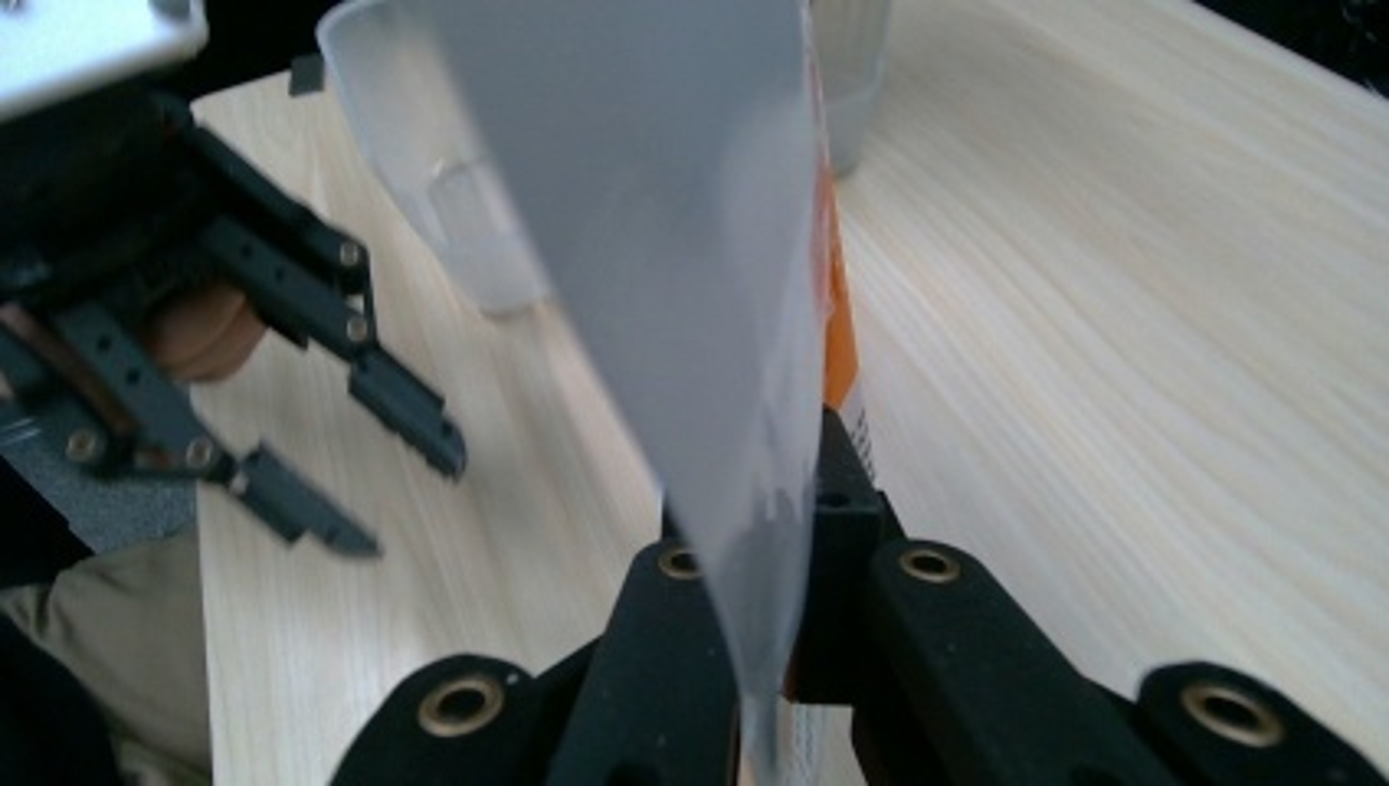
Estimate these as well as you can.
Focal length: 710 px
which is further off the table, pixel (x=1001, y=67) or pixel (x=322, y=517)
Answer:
pixel (x=322, y=517)
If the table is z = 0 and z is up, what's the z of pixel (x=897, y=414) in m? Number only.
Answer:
0.000
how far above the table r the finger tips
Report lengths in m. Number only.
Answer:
0.148
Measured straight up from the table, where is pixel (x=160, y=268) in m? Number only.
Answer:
0.124
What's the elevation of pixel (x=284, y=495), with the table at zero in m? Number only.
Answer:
0.099
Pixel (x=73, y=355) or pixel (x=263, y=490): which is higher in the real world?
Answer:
pixel (x=73, y=355)
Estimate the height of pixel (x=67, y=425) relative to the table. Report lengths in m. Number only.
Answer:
0.118
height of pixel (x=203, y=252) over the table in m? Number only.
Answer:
0.124
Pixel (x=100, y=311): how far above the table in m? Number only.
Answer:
0.127
